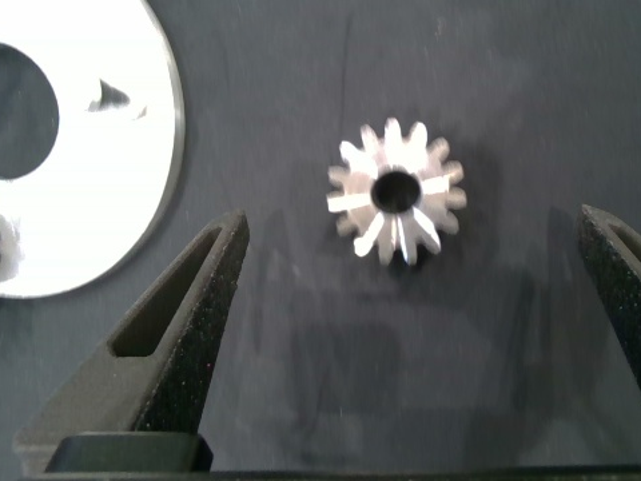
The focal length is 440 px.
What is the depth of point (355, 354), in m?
0.17
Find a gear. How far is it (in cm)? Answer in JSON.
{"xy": [398, 198], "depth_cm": 14.0}
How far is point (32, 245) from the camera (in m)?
0.17
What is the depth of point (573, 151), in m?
0.15
